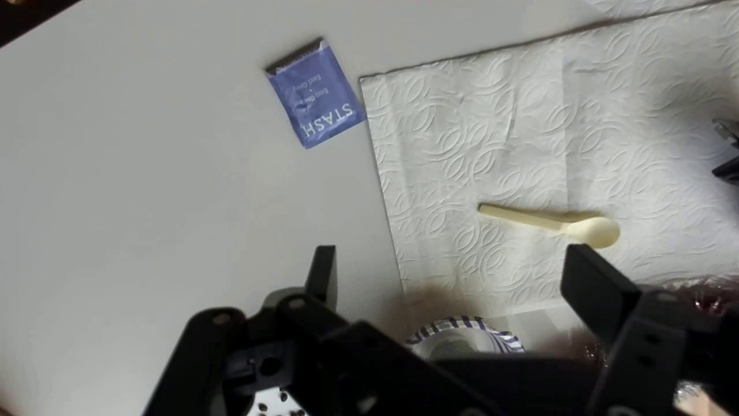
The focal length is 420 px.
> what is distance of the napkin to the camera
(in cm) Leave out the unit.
39.1
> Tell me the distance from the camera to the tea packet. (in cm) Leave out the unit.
37.2
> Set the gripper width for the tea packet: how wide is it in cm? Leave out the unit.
6.1
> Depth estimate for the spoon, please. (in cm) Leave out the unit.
41.6
